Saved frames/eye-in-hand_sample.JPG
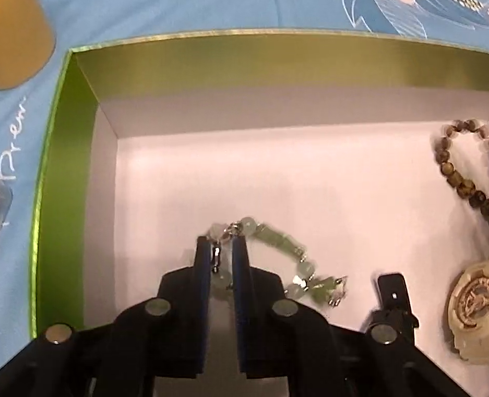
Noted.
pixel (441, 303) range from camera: 5.9 in
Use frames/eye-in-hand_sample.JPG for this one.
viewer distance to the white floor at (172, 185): 6.3 in
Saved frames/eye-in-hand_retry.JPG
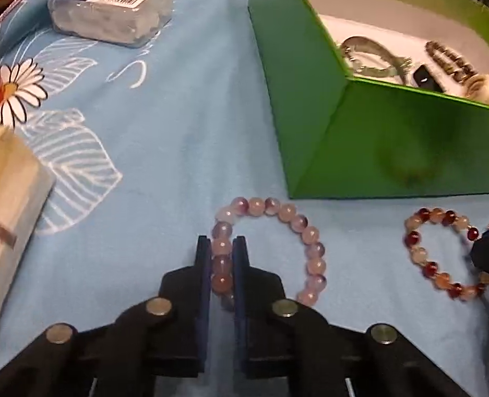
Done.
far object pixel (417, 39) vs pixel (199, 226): pixel (417, 39)
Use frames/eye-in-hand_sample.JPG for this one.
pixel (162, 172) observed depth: 6.3 in
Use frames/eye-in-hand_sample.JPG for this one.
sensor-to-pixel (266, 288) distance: 3.7 in
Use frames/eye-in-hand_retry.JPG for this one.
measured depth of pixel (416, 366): 2.3 in
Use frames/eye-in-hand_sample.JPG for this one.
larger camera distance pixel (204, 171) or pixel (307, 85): pixel (204, 171)
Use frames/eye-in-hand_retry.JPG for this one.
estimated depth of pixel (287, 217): 5.7 in
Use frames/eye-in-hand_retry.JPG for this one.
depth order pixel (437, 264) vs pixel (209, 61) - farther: pixel (209, 61)
